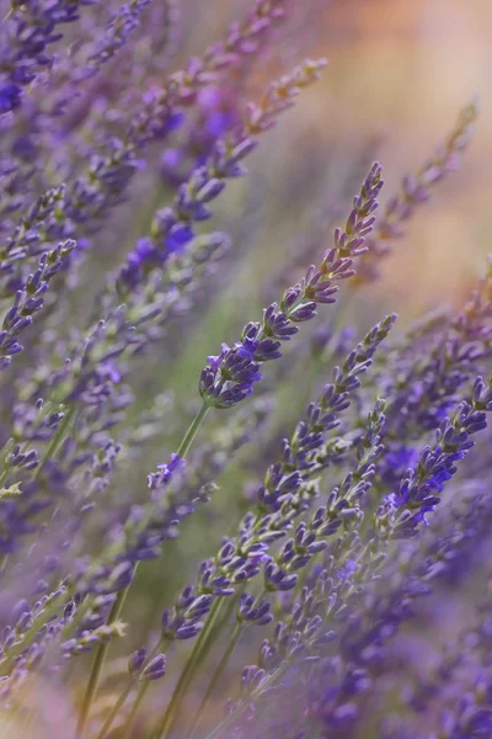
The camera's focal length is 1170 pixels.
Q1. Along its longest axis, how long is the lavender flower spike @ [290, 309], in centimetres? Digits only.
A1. 6.3

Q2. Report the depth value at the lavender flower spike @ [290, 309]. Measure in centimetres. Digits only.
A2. 26.3

